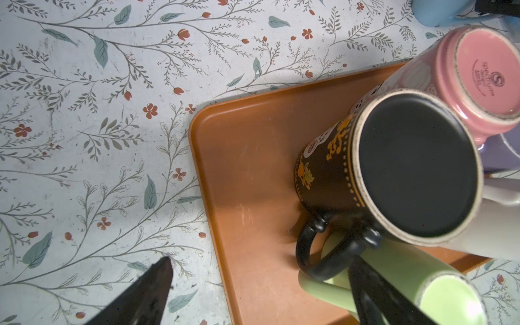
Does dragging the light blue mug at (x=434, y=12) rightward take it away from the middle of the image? yes
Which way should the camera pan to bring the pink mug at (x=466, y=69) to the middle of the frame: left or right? right
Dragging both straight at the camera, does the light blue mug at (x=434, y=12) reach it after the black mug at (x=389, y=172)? yes
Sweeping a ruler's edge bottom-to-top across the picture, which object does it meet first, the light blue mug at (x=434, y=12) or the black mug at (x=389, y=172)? the black mug
